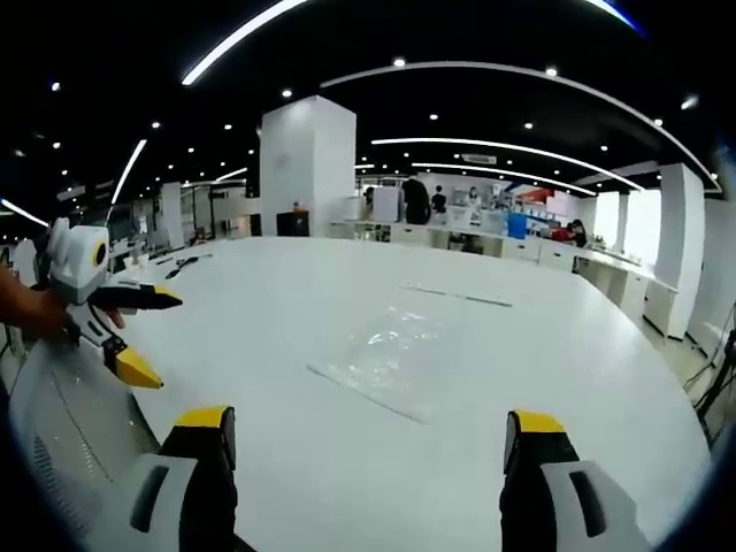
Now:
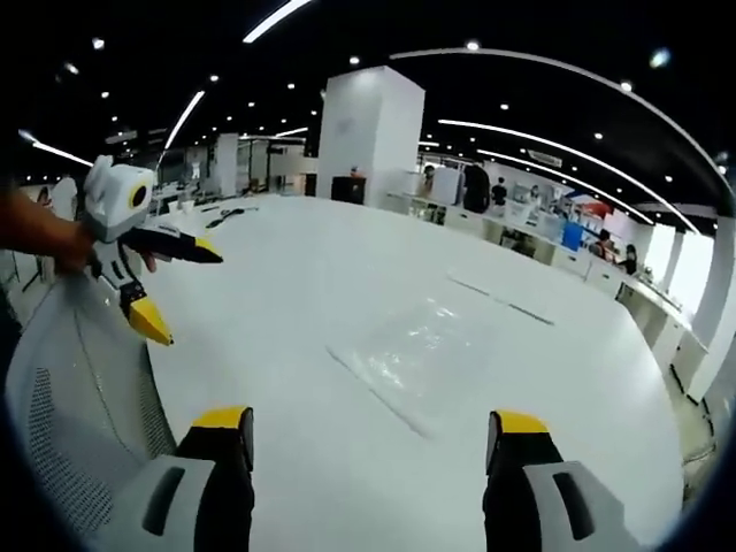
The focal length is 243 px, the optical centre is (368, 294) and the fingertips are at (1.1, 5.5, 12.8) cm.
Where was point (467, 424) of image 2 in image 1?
[457, 406]
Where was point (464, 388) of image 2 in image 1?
[444, 376]
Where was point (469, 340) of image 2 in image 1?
[438, 336]
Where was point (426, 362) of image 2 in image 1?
[402, 361]
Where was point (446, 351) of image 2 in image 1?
[419, 349]
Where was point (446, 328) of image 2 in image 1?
[414, 329]
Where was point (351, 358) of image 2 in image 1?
[330, 370]
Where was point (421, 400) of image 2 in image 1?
[407, 393]
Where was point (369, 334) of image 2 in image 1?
[343, 347]
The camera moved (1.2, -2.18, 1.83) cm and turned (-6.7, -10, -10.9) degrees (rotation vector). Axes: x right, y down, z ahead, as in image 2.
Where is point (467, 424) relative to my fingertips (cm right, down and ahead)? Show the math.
In image 1: (457, 406)
Lens distortion: too large to triangulate
Estimated depth: about 21.2 cm
Right of the camera: about 10.3 cm
Down from the camera: about 13.6 cm
From the fingertips = (right, down, depth) - fingertips = (10.3, 13.6, 21.2) - (1.1, 5.5, 12.8) = (9.2, 8.1, 8.4) cm
Between the fingers? no
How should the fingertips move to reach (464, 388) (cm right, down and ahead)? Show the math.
In image 1: (444, 376)
Lens distortion: too large to triangulate
Estimated depth: about 25.9 cm
Right of the camera: about 11.4 cm
Down from the camera: about 11.2 cm
From the fingertips = (right, down, depth) - fingertips = (11.4, 11.2, 25.9) - (1.1, 5.5, 12.8) = (10.3, 5.7, 13.1) cm
Between the fingers? no
